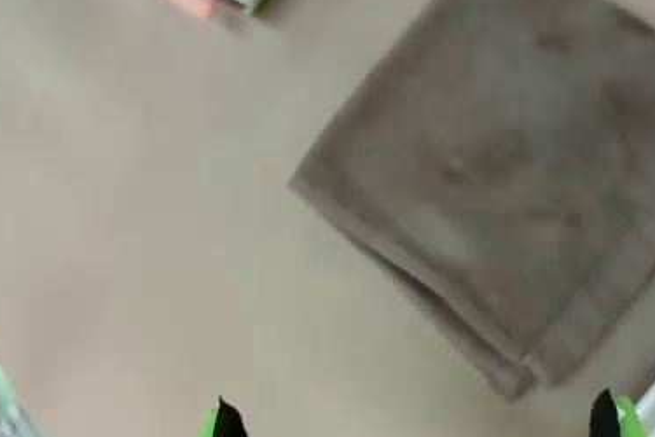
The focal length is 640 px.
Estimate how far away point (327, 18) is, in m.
0.358
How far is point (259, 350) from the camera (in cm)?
37.1
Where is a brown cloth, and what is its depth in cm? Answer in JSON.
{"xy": [533, 205], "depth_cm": 28.4}
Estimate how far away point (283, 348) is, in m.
0.362
